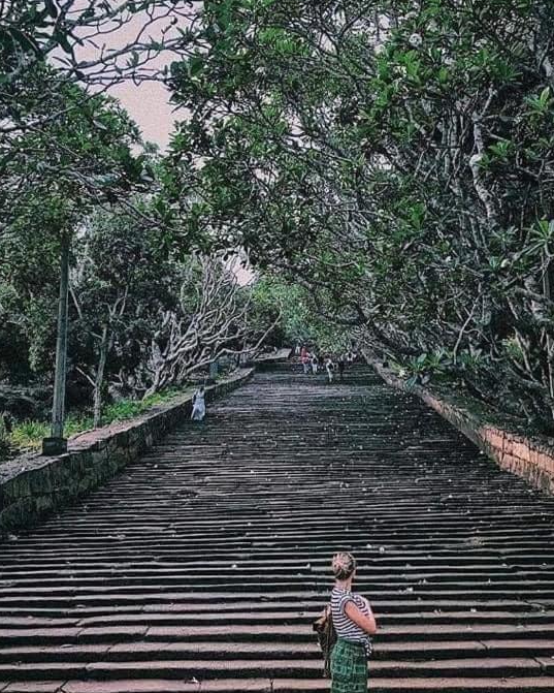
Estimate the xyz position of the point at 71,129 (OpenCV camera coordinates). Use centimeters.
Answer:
(-220, -233, 832)

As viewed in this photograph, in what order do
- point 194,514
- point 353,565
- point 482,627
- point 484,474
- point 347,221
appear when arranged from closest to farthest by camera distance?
point 353,565 → point 482,627 → point 194,514 → point 484,474 → point 347,221

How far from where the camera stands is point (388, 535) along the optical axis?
7736 mm

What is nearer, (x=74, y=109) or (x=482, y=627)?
(x=482, y=627)

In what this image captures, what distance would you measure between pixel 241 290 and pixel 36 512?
2414cm

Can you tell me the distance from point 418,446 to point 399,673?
8.73 m

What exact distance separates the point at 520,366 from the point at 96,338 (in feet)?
40.0

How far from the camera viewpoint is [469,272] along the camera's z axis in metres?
8.53

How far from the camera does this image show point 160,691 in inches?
180

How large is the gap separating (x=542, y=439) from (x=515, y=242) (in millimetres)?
3214

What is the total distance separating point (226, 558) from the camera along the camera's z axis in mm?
7102

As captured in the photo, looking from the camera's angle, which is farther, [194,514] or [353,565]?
[194,514]

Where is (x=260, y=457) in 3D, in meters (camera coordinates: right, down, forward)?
(-0.26, 1.80, 12.62)

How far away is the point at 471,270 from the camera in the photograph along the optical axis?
844 cm

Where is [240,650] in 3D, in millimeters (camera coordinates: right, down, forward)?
(-231, 1956, 5032)

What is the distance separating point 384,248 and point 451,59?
12.3 ft

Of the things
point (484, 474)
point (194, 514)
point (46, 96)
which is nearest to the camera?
point (46, 96)

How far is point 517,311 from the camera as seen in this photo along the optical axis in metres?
9.34

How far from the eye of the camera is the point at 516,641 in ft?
16.7

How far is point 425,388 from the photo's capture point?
2010 centimetres

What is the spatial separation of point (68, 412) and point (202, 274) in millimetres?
6923

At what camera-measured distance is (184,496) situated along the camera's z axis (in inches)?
387

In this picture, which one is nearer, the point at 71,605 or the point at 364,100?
the point at 71,605
